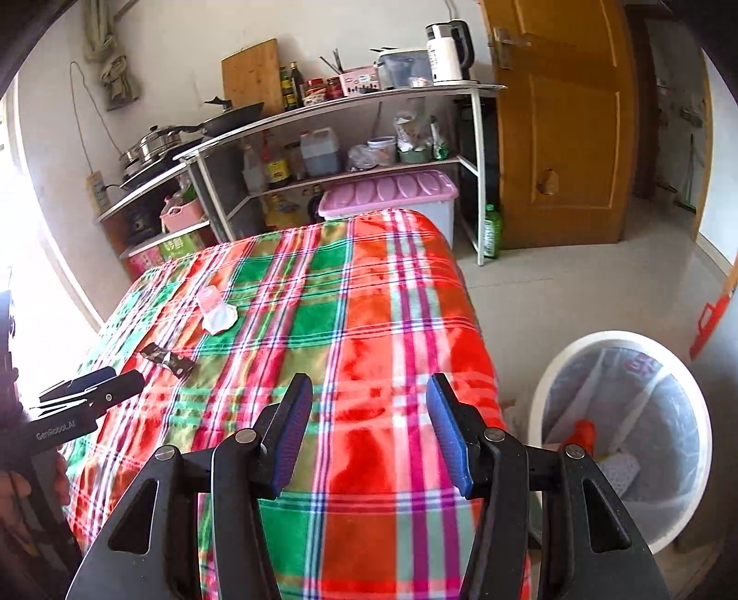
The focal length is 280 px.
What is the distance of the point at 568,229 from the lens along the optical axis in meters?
1.04

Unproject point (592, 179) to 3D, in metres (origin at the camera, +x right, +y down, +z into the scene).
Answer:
(1.009, -0.586, 0.866)

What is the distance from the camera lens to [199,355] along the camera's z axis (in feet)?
0.85

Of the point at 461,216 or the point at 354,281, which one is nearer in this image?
the point at 354,281

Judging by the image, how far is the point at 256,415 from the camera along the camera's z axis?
19.6 cm

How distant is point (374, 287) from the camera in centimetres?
28.4

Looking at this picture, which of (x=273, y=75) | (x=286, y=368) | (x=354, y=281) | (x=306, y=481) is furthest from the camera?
(x=273, y=75)

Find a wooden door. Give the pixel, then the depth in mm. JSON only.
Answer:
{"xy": [568, 120], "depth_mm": 721}

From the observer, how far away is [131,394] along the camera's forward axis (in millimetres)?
149

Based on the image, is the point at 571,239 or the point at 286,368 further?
the point at 571,239

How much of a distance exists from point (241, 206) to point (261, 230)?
23.0 centimetres

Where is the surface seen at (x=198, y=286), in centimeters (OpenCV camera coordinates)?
(-24.4, -3.5, 36.0)

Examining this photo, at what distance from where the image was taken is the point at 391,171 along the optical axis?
1.18 metres

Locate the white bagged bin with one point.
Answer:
(623, 434)

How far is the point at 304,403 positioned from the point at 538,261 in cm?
124.9

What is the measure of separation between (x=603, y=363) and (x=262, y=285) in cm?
41.6

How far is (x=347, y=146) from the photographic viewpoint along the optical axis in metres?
1.17

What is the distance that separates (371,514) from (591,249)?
1499 mm

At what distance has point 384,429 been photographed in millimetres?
171
